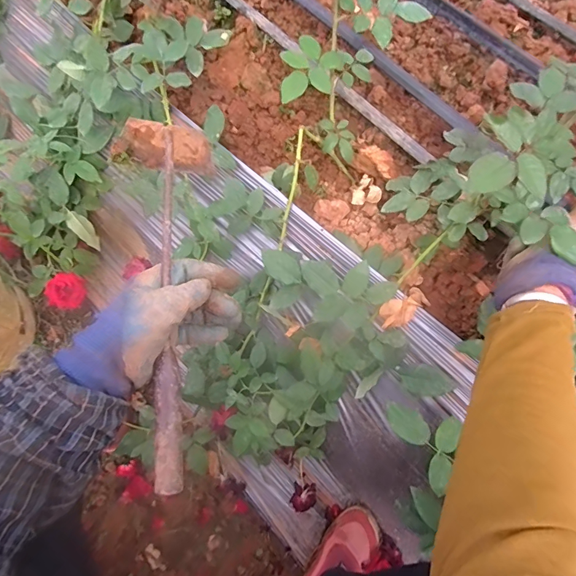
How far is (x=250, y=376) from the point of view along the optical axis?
0.60m

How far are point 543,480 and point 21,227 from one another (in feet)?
2.84

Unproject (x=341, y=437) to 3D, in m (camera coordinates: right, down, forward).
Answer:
(0.084, 0.236, 0.625)

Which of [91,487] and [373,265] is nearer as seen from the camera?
[373,265]

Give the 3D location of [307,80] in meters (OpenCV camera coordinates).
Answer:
(0.024, -0.252, 0.479)

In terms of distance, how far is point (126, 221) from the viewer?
2.375 ft

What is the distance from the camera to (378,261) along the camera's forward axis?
1.785 ft

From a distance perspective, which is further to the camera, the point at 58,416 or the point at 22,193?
the point at 22,193

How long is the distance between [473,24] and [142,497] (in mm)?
965

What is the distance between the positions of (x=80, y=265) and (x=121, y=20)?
438mm

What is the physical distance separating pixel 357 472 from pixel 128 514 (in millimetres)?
419

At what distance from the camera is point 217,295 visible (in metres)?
0.38

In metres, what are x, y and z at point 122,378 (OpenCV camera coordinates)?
(-0.129, 0.071, 0.310)

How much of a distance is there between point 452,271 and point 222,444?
48.8cm

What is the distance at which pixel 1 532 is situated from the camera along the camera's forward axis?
10.49 inches

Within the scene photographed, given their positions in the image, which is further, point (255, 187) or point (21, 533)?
point (255, 187)

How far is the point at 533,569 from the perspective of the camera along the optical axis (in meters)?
0.21

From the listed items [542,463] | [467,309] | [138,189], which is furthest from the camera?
[138,189]

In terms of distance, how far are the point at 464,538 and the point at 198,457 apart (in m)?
0.50

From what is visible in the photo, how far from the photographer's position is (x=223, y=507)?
2.295ft

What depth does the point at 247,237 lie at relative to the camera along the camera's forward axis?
0.61 meters

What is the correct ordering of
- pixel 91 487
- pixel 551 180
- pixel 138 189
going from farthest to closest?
pixel 91 487
pixel 138 189
pixel 551 180

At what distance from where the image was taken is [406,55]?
2.124 feet
